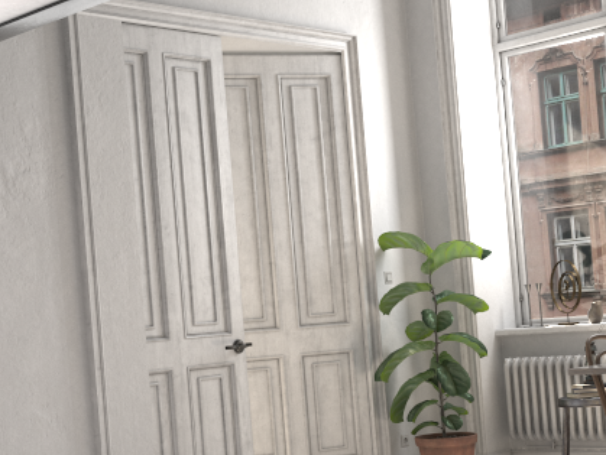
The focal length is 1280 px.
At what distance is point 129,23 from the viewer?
279 inches

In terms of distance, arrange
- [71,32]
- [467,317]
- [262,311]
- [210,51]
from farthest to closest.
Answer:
1. [467,317]
2. [262,311]
3. [210,51]
4. [71,32]

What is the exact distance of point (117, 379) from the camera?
671cm

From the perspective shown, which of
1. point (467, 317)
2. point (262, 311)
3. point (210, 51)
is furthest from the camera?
point (467, 317)

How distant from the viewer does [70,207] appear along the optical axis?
21.7 feet

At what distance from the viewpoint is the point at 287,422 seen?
8.00 meters

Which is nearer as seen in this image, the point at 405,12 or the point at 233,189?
the point at 233,189

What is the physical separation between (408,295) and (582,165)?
147cm

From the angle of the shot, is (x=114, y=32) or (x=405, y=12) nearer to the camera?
(x=114, y=32)

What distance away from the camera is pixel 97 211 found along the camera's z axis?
6740 millimetres

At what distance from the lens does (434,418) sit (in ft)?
28.7

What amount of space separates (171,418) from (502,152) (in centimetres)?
328

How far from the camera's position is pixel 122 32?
23.0 ft

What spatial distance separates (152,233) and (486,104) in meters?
2.92

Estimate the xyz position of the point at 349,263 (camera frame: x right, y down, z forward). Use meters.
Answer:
(0.29, 0.23, 8.30)

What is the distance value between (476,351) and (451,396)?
39 centimetres

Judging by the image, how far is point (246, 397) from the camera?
7449 millimetres

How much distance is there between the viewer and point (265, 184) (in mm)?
8117

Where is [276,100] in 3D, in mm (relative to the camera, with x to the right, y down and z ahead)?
(-170, -802, 8193)

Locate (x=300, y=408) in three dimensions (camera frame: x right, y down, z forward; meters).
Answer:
(-0.02, 1.14, 8.04)

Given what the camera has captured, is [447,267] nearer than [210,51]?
No

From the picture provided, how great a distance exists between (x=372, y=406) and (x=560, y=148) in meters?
2.16

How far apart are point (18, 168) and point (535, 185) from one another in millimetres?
3899
